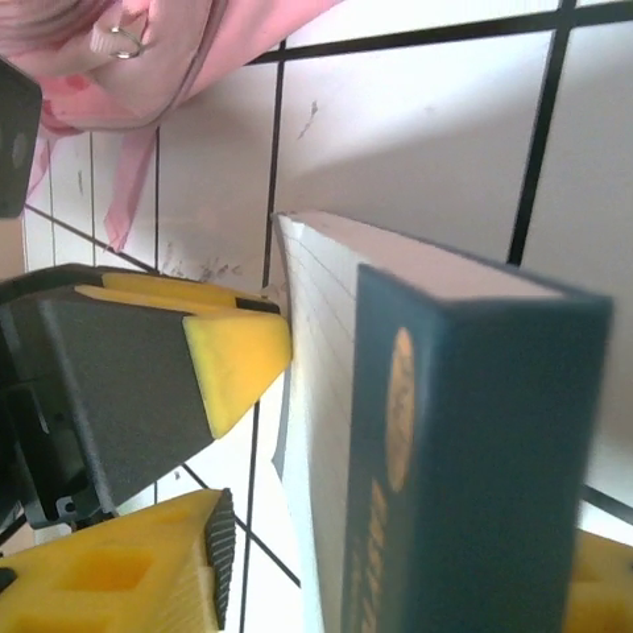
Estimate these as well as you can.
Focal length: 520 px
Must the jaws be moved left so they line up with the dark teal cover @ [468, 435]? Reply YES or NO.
NO.
